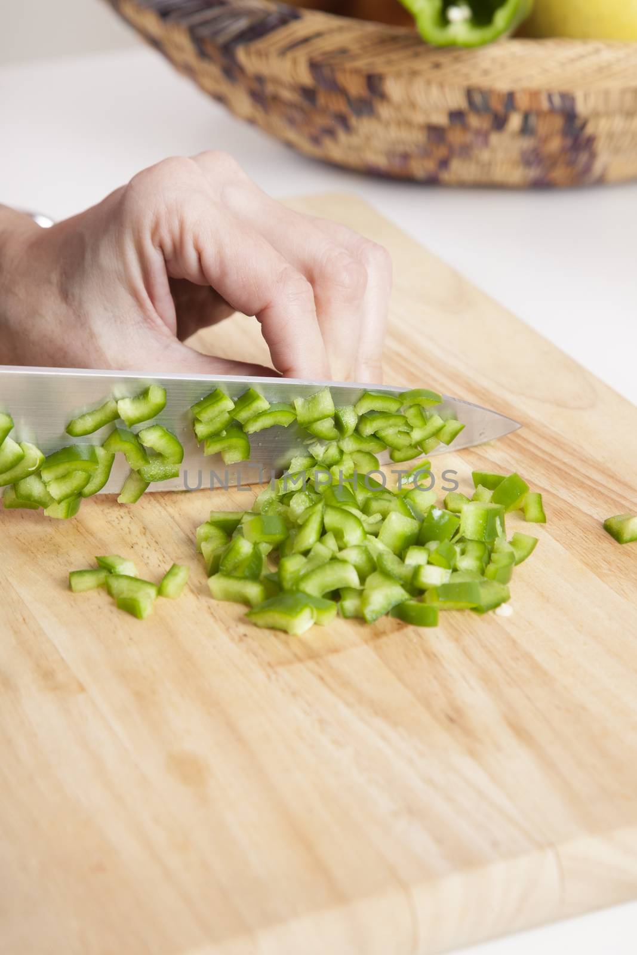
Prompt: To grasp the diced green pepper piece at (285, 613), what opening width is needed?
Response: 1.0 cm

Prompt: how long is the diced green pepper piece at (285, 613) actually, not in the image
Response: 1.8 cm

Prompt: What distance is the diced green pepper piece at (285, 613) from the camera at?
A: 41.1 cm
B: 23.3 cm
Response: A

